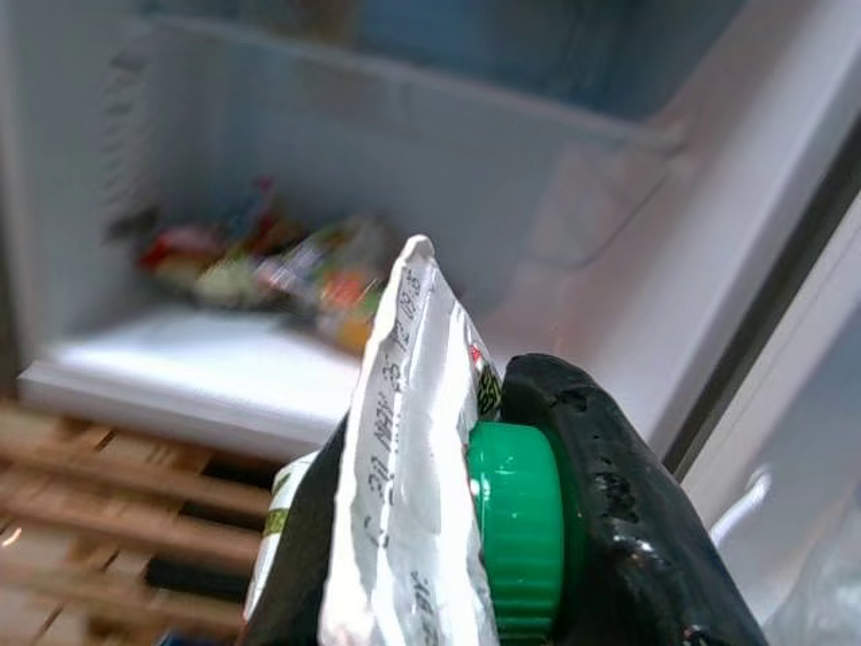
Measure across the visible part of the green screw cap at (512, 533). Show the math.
Physical size ≈ 1.0 cm
Edge pixels: (482, 538), (564, 525)
Apparent size = √((564 - 482)² + (538 - 525)²) = 83 px
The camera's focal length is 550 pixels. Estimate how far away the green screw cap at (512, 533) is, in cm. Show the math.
Depth = focal length × physical size / apparent size = 550 × 1.0 / 83 = 6.6 cm
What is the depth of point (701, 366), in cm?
29.6
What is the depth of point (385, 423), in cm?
6.4
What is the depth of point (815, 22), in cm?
25.3
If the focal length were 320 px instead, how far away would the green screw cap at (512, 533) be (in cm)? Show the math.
Depth = focal length × physical size / apparent size = 320 × 1.0 / 83 = 3.9 cm
